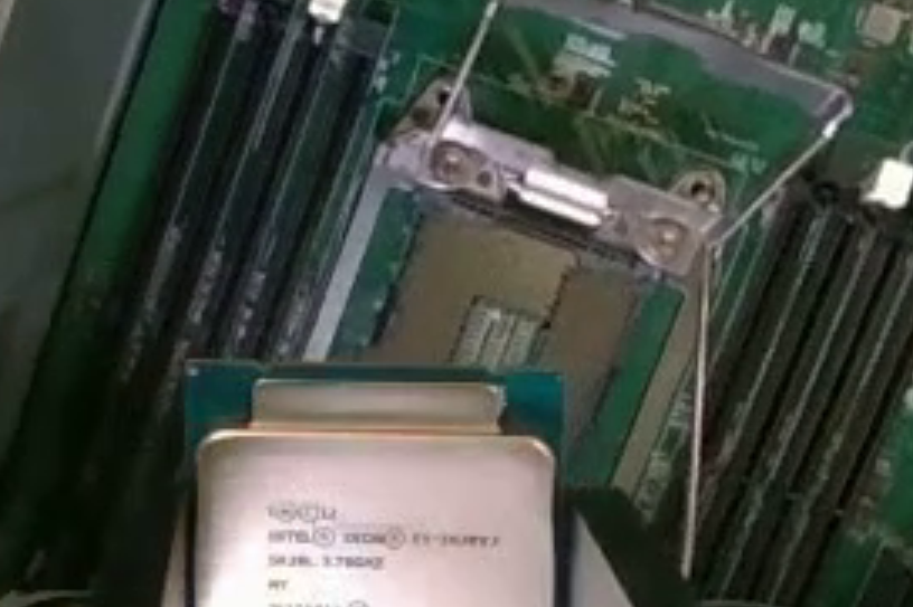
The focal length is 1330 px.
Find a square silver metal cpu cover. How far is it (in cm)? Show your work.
Location: (374, 568)
Opposite edges: (191, 596), (550, 604)
Span in the image = sqrt((550 - 191)^2 + (604 - 596)^2) = 359 px
Actual span: about 3.8 cm
Depth = focal length * actual span / span in the image = 1330 * 3.8 / 359 = 14.1 cm
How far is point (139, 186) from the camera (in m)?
0.284
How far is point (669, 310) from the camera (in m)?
0.272
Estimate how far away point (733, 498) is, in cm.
27.4
